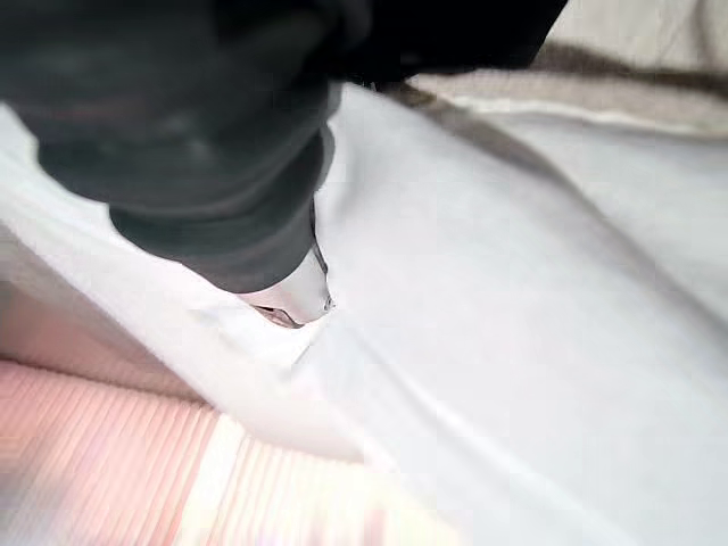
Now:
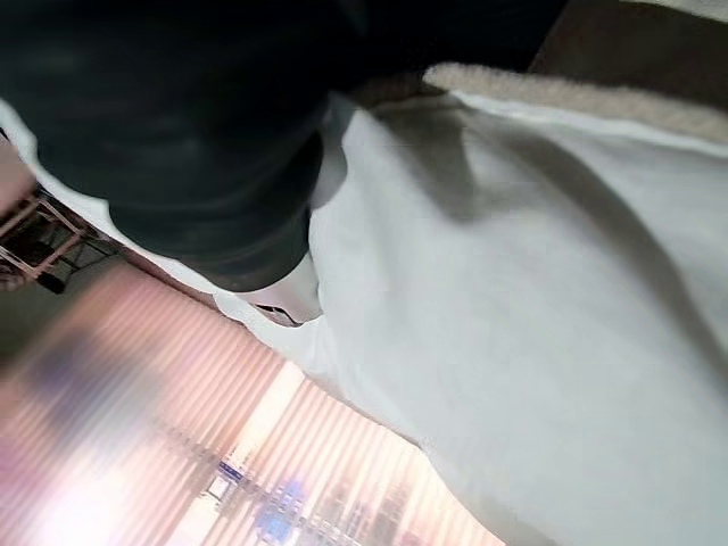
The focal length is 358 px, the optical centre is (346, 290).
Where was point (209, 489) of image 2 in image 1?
out of view
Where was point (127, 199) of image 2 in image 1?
on the gripper
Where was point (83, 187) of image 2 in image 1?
on the gripper
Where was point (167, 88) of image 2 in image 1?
on the gripper
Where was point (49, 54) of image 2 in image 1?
on the gripper
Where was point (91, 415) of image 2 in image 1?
out of view
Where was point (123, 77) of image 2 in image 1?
on the gripper
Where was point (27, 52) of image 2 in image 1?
on the gripper
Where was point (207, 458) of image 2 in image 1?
out of view
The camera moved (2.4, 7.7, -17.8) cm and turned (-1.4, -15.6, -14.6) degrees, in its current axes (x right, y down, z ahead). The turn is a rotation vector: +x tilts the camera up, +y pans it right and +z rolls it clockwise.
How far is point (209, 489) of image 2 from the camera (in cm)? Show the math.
Same point in image 1: out of view, so can't triangulate
Estimated depth: about 146.2 cm
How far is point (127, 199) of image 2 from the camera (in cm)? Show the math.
Same point in image 1: it moves with the camera, so can't triangulate
Estimated depth: about 8.0 cm
